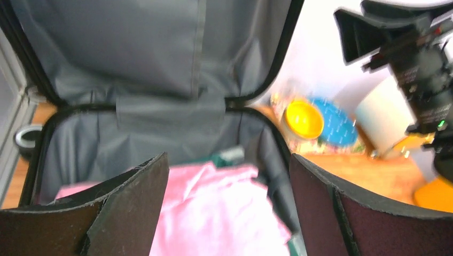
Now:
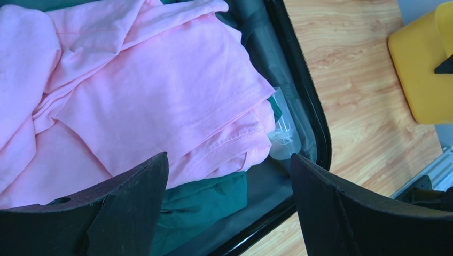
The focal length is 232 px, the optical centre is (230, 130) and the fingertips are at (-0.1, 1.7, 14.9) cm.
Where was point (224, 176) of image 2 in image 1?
out of view
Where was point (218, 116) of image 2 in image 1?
[245, 252]
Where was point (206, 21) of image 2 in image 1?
[242, 183]
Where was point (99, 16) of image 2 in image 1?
[177, 176]
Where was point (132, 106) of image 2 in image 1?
[185, 237]
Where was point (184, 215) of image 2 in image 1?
out of view
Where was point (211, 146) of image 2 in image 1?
out of view
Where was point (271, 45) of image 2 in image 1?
[291, 199]
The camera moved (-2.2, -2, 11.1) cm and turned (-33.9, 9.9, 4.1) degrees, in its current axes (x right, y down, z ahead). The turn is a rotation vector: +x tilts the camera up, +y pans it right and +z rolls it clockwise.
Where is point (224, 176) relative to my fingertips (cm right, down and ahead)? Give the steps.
Match in image 1: out of view, so can't triangulate
Depth ≈ 23.5 cm
Right of the camera = (x - centre x) × depth / focal length = (224 - 230) × 23.5 / 232 = -0.6 cm
Down from the camera = (y - centre y) × depth / focal length = (176 - 130) × 23.5 / 232 = 4.7 cm
Offset = (right, down, depth) - fingertips = (-0.6, 4.7, 23.5) - (-0.1, 1.7, 14.9) = (-0.5, 3.0, 8.6) cm
Between the fingers? no
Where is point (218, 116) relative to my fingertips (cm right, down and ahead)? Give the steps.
Match in image 1: (245, 252)
Lens distortion: small
Without the rotation = (245, 252) rotated by (33.9, -9.9, -4.1) degrees = (207, 105)
Shift in x = 207 - 218 = -11 px
Pixels from centre = 207 - 230 = -23 px
Depth = (focal length × move right - pixels from centre × move ahead) / shift = (232 × (-2.2) - (-23) × 11.1) / (-11) = (-510.4 - (-255.3)) / (-11) = -255.1 / (-11) = 23.2 cm
Right of the camera = (x - centre x) × depth / focal length = (218 - 230) × 23.2 / 232 = -1.2 cm
Down from the camera = (y - centre y) × depth / focal length = (116 - 130) × 23.2 / 232 = -1.4 cm
Offset = (right, down, depth) - fingertips = (-1.2, -1.4, 23.2) - (-0.1, 1.7, 14.9) = (-1.1, -3.1, 8.3) cm
Between the fingers? no
